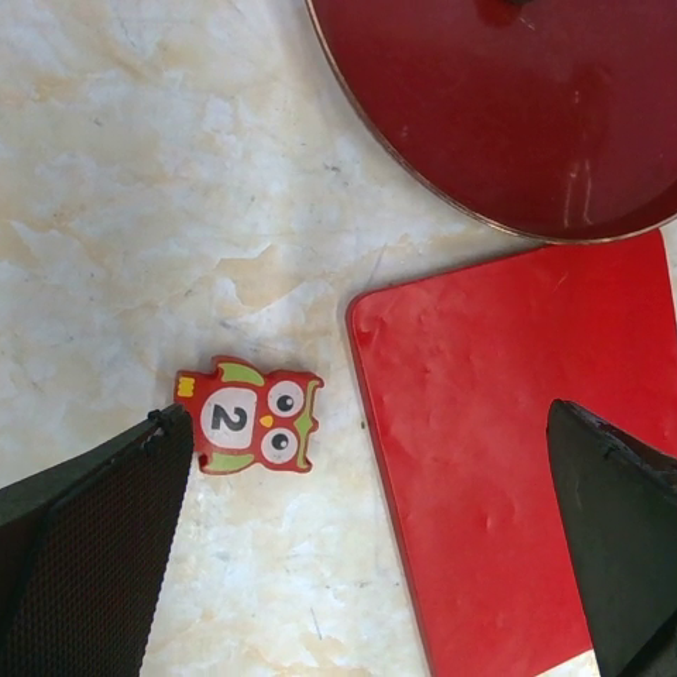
For this image, determine the depth of the small red owl tile. Report lengths in centimeters. Answer: 28.9
Figure out whether the small red owl tile lies left or right of the hand. Answer: left
The red board seen at x=536, y=327 closer than 42 cm to the fingertips? Reply YES or NO. Answer: YES.
